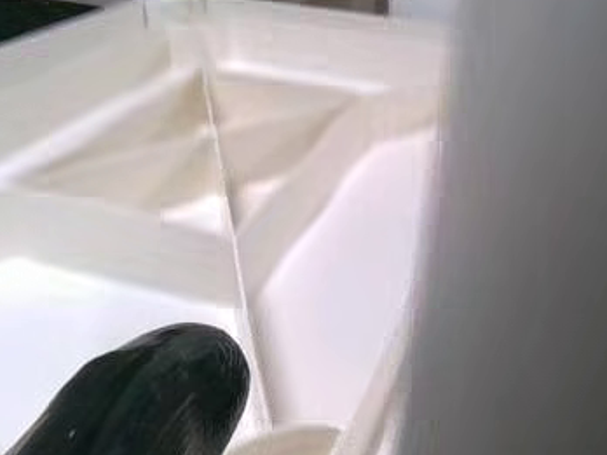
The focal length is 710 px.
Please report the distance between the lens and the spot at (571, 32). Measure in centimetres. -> Looks like 4.2 centimetres.
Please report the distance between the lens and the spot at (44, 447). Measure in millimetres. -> 68 millimetres, roughly.
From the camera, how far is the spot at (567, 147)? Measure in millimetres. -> Depth: 46 millimetres.
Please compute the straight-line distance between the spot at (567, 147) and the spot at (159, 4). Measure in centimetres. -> Straight line: 47.4 centimetres.
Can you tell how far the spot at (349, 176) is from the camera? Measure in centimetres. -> Looks like 35.5 centimetres.
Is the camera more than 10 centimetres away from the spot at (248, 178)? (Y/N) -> Y.
